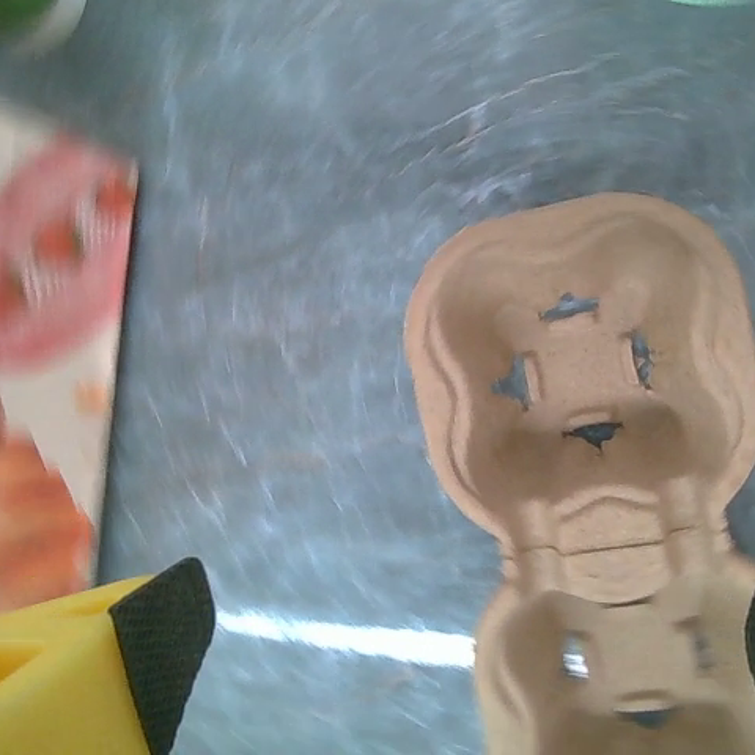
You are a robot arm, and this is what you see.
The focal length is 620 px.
the brown pulp cup carrier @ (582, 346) approach depth from the gripper tips	5.7 inches
the brown pulp cup carrier left-right offset from the fingertips	1.7 inches right
